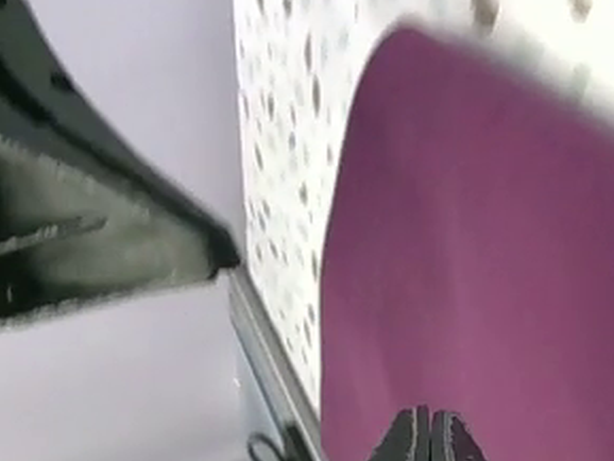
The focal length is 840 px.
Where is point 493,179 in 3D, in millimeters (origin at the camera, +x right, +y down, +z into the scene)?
(52, -14, 232)

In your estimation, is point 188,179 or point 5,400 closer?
point 188,179

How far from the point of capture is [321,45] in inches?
17.71

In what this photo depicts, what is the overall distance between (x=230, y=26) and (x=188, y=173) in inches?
5.17

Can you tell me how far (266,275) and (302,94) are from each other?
226 millimetres

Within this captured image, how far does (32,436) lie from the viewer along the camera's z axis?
2.803 ft

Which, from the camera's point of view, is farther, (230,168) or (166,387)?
(166,387)

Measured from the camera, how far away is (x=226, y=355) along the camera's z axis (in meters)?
0.89

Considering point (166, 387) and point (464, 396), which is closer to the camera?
point (464, 396)

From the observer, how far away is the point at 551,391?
204 mm

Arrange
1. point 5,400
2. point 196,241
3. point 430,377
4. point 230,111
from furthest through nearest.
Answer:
point 5,400
point 230,111
point 430,377
point 196,241

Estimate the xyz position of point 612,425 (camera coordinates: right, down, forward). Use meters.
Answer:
(0.071, 0.045, 0.183)

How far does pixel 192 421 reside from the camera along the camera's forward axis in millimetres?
920

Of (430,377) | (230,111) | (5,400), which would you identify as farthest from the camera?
(5,400)

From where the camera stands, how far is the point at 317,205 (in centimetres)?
51.5

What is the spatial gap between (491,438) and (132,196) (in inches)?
4.79

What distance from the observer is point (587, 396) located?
0.628 feet

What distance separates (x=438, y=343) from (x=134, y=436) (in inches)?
27.72

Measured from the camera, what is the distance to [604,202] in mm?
195

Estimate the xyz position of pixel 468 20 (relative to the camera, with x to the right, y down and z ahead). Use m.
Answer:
(0.056, -0.072, 0.293)

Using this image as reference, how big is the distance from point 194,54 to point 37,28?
0.41 m

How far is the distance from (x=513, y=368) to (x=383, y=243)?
0.284 feet

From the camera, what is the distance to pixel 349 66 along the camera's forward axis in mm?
415
